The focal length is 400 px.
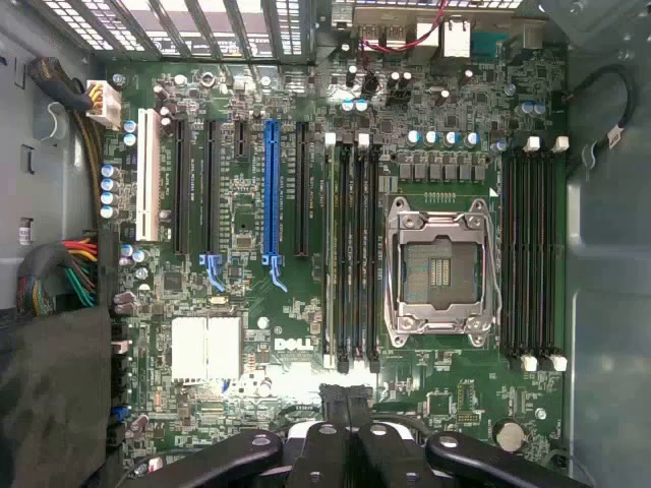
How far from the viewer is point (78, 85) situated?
0.189 meters

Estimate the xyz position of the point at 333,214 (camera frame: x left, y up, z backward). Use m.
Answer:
(-0.004, 0.018, -0.205)

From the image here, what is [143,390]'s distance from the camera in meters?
0.202

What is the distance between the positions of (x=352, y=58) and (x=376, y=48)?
13 millimetres

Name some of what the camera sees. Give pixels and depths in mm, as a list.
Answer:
- ram (331,254): 205 mm
- empty CPU socket (440,266): 206 mm
- Dell motherboard (243,215): 205 mm

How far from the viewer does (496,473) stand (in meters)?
0.082

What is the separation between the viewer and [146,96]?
20.3cm

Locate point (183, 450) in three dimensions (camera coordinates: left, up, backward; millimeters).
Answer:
(72, -103, -202)

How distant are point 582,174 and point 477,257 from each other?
7.1cm

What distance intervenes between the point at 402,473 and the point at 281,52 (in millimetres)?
194

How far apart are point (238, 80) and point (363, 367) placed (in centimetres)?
16.1

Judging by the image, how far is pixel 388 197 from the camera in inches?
8.14

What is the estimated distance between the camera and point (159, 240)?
203 millimetres

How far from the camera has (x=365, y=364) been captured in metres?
0.205

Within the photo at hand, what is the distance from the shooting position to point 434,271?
0.206m
